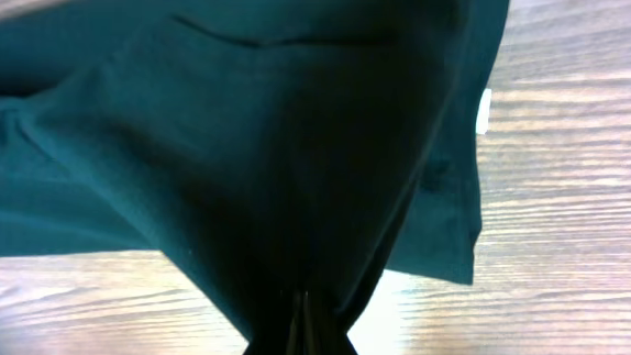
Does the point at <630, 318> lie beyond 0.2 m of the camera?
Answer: yes
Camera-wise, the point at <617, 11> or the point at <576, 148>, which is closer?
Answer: the point at <617, 11>
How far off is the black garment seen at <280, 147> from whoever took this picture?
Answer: 0.236 m
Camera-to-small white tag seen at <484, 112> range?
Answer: 0.214 m
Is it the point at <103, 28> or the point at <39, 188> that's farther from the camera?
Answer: the point at <39, 188>
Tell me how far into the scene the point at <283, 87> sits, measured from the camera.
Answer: 0.217 m
